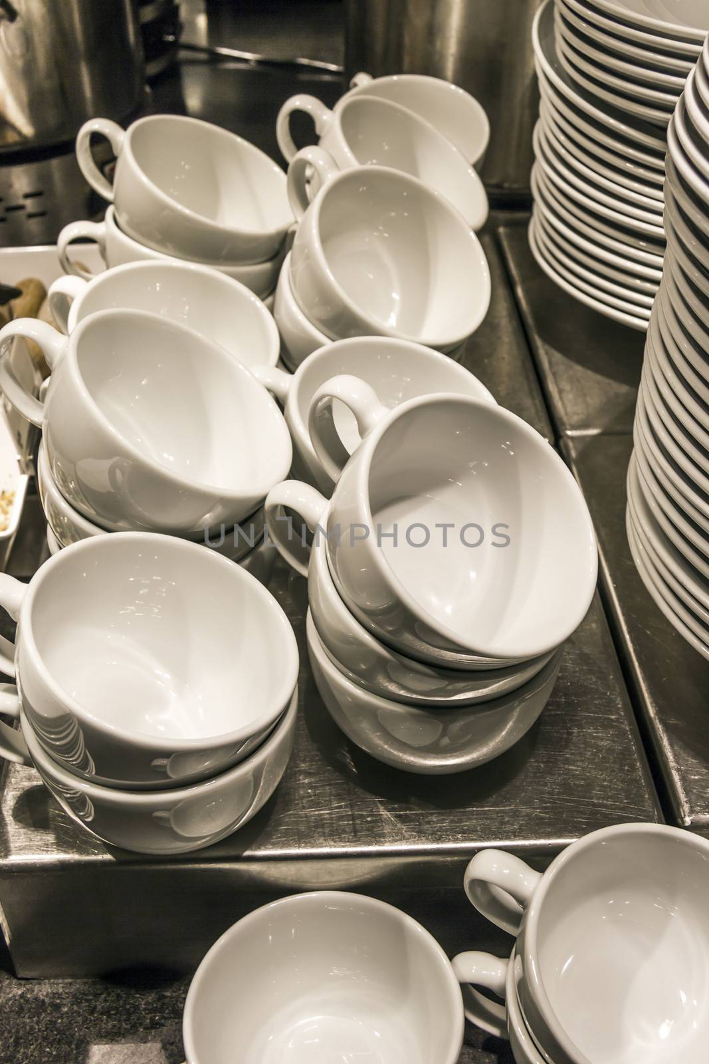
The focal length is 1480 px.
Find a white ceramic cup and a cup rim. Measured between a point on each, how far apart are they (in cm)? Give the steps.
White ceramic cup: pixel (451, 533), depth ≈ 59.4 cm
Cup rim: pixel (201, 560), depth ≈ 54.7 cm
Gap across the image ≈ 9.6 cm
Depth gap = 59.4 - 54.7 = 4.7 cm
Total distance = √(gap across the image² + depth gap²) = √(9.6² + 4.7²) = 10.7 cm
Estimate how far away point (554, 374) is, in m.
0.73
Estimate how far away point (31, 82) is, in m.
0.77
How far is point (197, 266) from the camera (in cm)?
64.5
